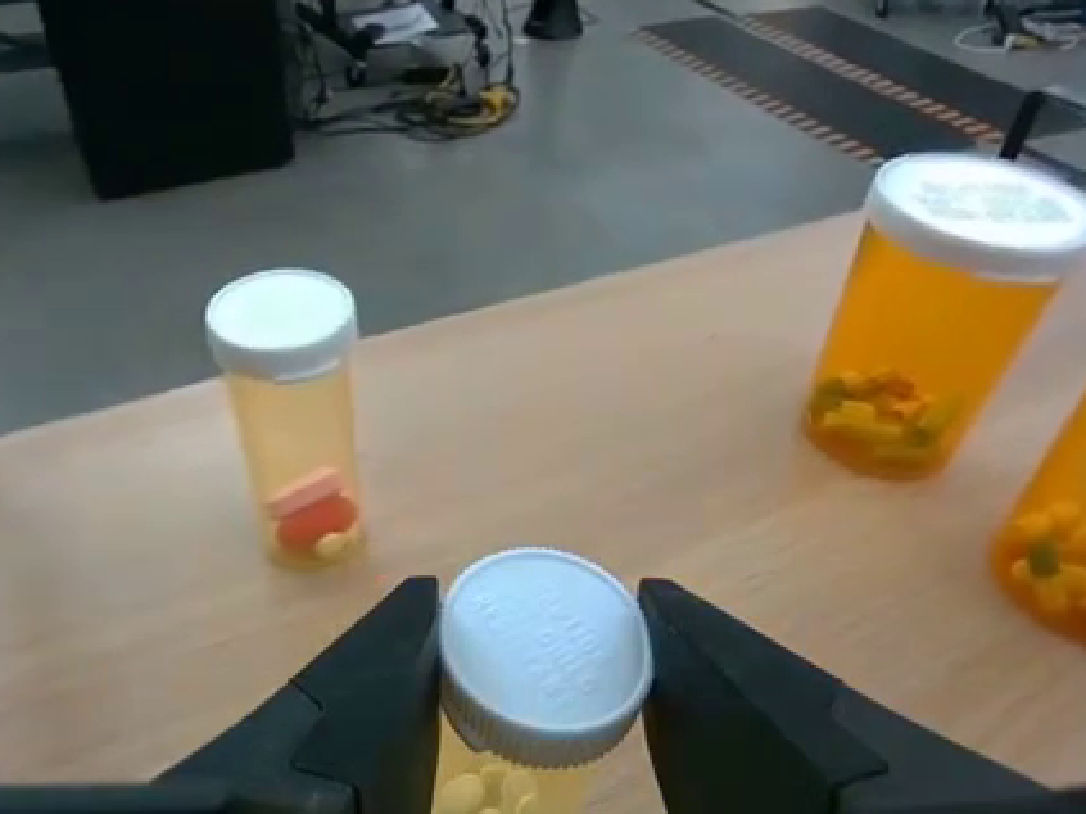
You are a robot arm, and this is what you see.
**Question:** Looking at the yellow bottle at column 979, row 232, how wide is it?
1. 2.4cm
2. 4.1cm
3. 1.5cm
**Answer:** 2

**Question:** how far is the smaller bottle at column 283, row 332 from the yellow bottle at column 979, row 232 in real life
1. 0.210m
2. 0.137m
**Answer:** 2

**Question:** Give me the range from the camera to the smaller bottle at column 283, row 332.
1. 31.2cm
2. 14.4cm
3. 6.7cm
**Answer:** 2

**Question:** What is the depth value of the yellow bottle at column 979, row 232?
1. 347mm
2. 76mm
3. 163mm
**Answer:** 3

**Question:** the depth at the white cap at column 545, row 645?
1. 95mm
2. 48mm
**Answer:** 1

